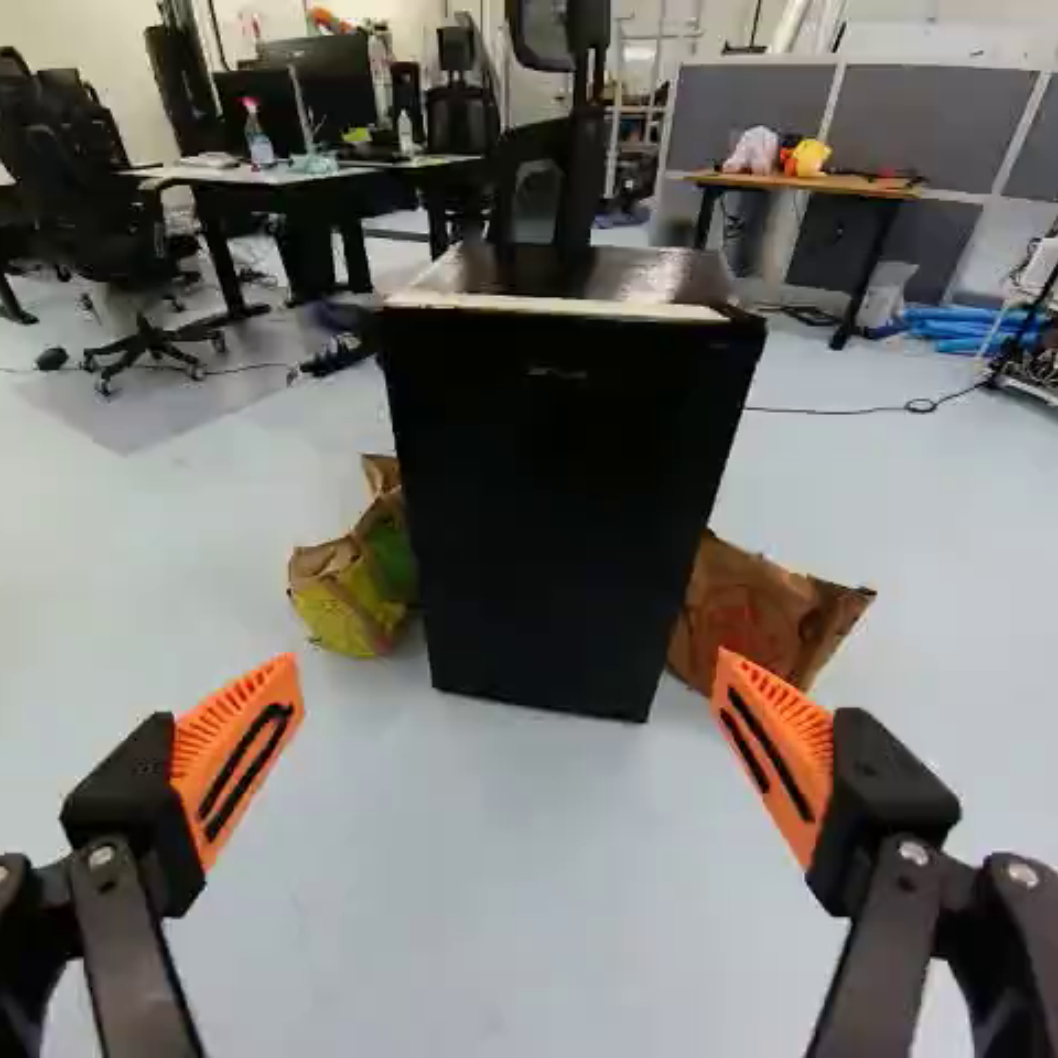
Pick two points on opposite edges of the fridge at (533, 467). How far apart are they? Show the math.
Real size ≈ 44.8 cm
Edges: (395, 447), (716, 495)
Size in pixels = sqrt((716 - 395)^2 + (495 - 447)^2) = 325 px
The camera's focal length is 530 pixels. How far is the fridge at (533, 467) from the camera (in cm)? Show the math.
Distance = focal length * real size / size in pixels = 530 * 44.8 / 325 = 73.1 cm
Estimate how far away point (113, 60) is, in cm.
433.0
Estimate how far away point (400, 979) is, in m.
0.757
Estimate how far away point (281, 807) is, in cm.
94.4
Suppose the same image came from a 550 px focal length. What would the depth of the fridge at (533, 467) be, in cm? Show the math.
Distance = focal length * real size / size in pixels = 550 * 44.8 / 325 = 75.8 cm
